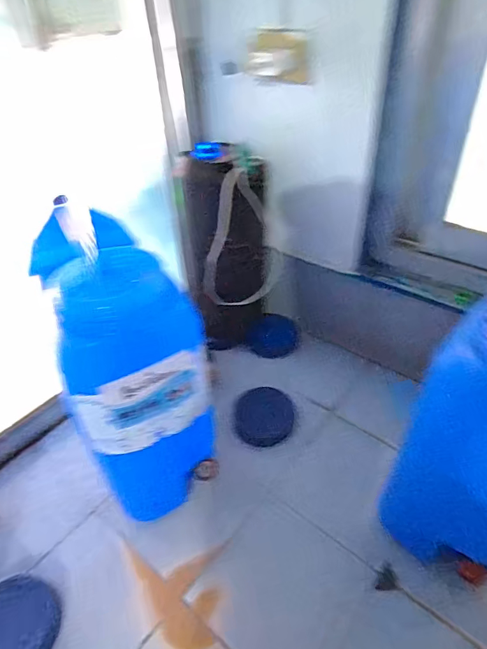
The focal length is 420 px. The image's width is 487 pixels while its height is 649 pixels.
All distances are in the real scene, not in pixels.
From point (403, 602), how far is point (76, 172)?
0.866m

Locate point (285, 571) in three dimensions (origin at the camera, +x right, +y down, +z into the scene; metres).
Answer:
(0.063, 0.375, 0.636)

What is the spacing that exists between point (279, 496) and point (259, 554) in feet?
0.303

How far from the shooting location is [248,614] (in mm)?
600

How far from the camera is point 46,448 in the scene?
0.822 meters

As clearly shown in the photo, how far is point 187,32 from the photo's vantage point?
0.765 metres

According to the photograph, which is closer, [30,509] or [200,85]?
[30,509]

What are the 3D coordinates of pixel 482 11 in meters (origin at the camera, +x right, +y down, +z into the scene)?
(0.316, -0.415, 0.556)

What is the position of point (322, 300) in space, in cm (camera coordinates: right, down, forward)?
(17.8, -5.4, 94.3)

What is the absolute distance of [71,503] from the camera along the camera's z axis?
2.326 ft

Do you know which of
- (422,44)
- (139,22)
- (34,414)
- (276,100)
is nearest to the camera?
(422,44)

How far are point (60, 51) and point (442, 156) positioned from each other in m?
0.624

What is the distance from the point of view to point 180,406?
521 millimetres

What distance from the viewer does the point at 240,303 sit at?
0.876 m

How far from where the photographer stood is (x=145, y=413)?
49.6cm

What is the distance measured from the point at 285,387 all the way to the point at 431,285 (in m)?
0.393

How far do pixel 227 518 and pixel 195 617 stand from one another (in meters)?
0.141

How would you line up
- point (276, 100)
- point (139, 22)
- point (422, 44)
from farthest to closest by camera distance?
point (276, 100) > point (139, 22) > point (422, 44)

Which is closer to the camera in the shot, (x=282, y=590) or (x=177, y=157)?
(x=282, y=590)

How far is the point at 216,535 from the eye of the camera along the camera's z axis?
66.1 cm

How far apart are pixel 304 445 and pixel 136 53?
742 millimetres

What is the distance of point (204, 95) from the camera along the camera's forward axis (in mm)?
830
